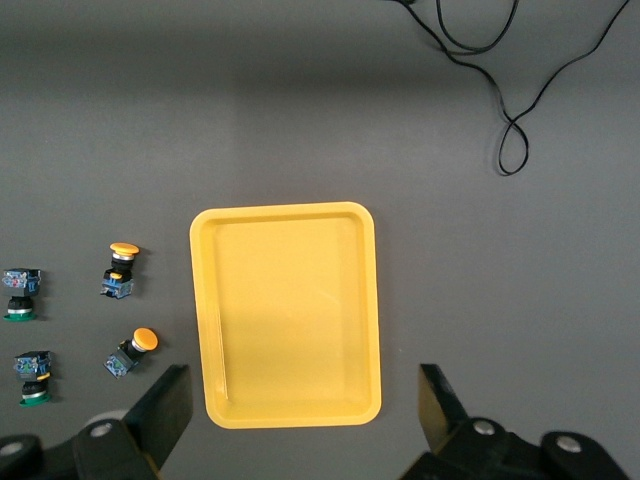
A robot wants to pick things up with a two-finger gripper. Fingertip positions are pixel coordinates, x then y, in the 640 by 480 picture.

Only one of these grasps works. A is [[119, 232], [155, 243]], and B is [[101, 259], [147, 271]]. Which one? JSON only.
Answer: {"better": "B", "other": "misses"}

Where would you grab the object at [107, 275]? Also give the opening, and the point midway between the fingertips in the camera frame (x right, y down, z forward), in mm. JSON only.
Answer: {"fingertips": [[108, 264], [139, 274]], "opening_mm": 51, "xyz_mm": [-306, 43, 593]}

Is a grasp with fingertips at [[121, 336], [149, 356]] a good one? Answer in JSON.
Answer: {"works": true}

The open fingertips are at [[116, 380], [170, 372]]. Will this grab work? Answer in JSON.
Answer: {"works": false, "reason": "misses"}

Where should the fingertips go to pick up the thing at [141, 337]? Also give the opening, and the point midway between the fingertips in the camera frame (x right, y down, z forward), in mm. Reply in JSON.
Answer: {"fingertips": [[107, 354], [162, 346]], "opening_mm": 90, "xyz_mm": [-297, 172, 607]}

